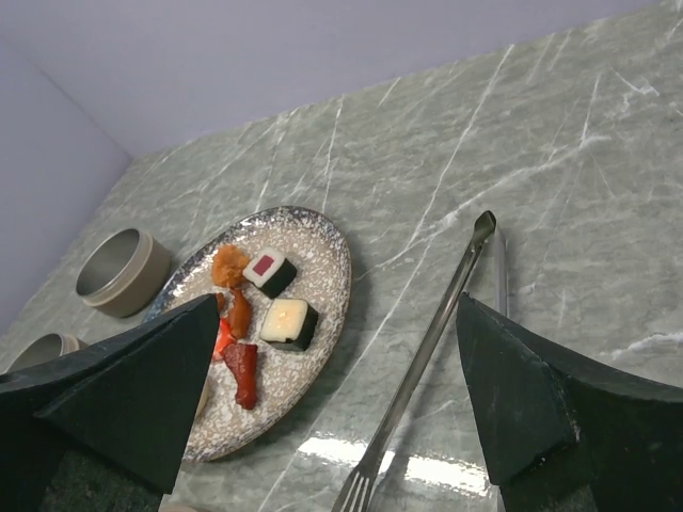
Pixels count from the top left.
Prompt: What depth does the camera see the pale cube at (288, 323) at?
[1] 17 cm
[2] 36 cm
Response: 2

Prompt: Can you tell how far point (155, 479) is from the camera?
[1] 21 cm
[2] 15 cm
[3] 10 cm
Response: 3

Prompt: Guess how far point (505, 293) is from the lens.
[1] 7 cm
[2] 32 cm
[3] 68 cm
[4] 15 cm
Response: 2

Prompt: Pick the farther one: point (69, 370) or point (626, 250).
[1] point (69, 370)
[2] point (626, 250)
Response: 2

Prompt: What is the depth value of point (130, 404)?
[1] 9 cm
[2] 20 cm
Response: 1

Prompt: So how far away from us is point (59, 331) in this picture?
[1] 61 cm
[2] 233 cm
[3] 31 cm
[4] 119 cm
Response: 1

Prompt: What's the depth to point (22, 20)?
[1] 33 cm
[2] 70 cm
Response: 2

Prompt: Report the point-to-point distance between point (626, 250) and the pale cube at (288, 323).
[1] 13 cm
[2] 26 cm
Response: 2

